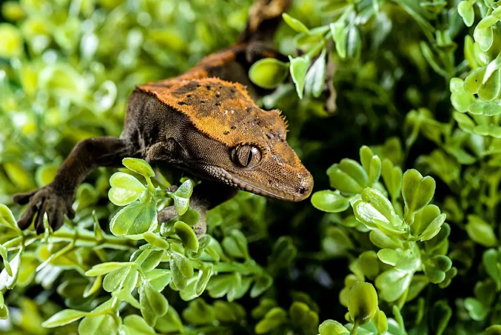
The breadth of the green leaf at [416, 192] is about 0.007m.
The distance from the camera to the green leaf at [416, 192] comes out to 0.154m.
